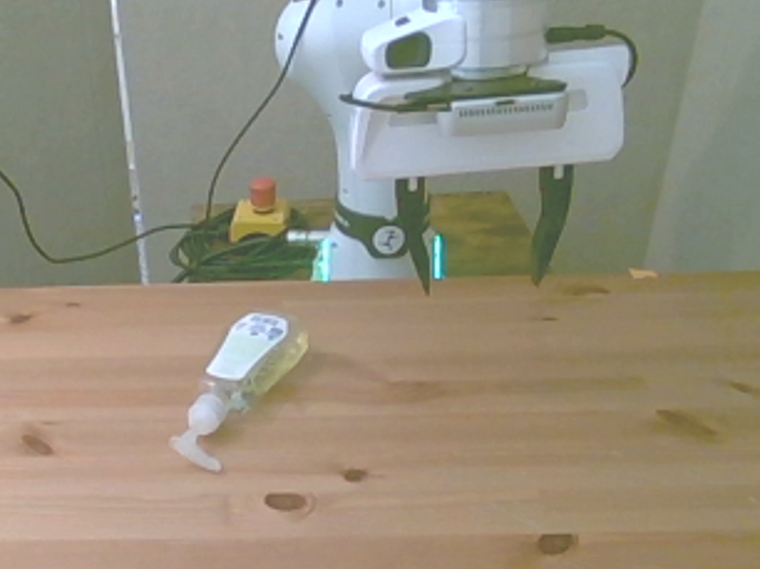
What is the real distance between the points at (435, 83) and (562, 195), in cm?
13.6
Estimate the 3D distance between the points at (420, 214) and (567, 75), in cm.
14.0
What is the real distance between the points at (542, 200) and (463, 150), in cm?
7.6
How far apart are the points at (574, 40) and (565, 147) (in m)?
0.07
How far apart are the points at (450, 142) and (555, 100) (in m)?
0.08
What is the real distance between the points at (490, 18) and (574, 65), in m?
0.08
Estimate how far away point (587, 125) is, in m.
0.70
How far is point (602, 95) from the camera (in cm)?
68.7
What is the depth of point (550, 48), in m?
0.69
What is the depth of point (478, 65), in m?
0.66
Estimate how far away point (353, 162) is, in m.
0.71
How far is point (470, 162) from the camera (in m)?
0.71
